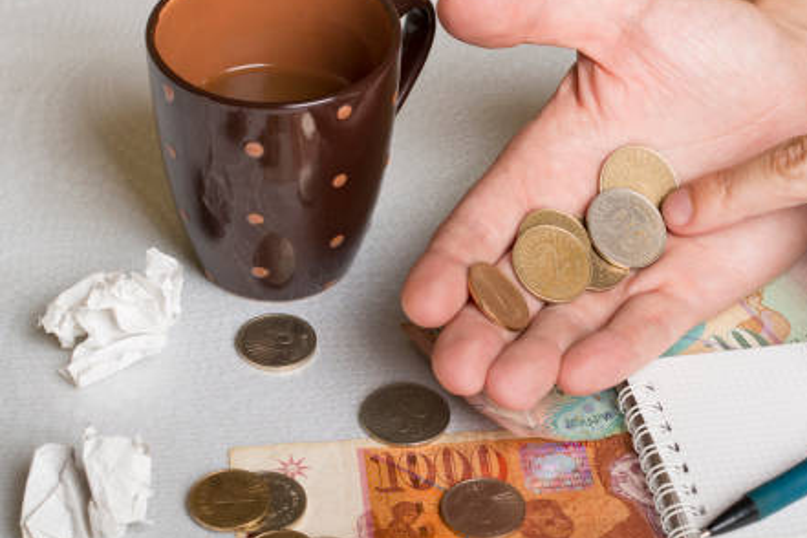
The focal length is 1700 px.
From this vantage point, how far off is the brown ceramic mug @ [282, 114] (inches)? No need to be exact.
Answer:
~18 in
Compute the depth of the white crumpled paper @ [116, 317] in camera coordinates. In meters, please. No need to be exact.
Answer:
~0.50 m
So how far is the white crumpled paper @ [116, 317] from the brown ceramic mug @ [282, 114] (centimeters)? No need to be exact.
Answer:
~8 cm
